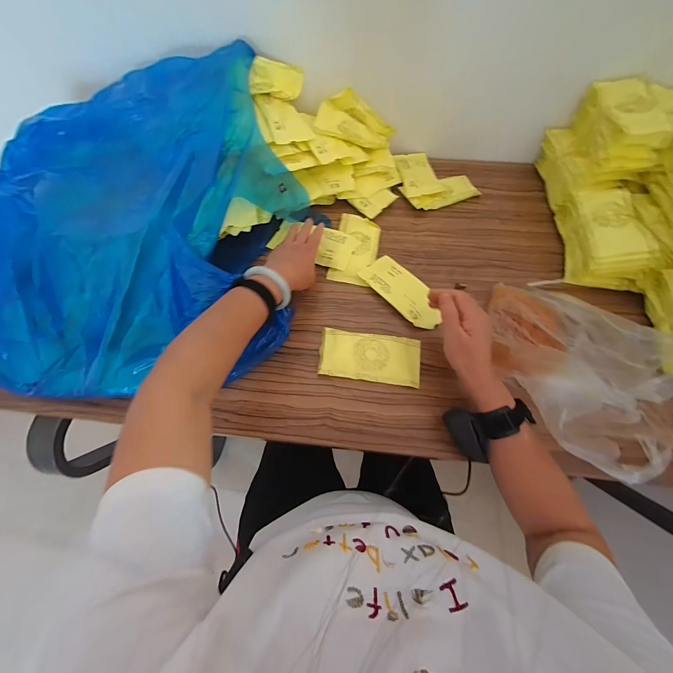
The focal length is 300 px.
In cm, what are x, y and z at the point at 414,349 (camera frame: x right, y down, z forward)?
(13.2, 2.3, 50.7)

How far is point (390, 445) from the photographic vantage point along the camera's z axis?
17.49 inches

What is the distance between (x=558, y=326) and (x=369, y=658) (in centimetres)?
49.7

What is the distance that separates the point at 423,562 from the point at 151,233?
57.4 cm

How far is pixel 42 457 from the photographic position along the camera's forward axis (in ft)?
1.56

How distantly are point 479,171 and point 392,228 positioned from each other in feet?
0.92

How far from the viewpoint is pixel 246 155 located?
546 mm

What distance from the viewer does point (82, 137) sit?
552 millimetres

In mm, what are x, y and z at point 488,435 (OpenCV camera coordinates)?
(204, 133, 403)

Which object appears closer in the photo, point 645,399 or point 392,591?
point 392,591

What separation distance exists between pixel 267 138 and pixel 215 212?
7.95 inches

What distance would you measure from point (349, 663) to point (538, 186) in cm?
87.5

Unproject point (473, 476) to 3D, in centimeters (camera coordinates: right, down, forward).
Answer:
(26.6, 27.0, 58.1)

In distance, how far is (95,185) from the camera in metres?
0.52

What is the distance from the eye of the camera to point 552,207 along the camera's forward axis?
2.106 feet

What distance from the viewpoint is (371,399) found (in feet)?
1.54

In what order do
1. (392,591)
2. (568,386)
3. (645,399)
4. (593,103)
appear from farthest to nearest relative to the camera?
(593,103)
(645,399)
(568,386)
(392,591)

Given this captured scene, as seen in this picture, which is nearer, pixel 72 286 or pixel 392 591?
pixel 392 591

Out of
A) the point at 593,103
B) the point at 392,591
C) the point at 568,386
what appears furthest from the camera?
the point at 593,103

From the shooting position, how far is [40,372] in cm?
46.0

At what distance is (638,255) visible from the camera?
1.644 feet

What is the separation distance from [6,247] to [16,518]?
1.53m

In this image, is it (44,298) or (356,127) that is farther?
(356,127)
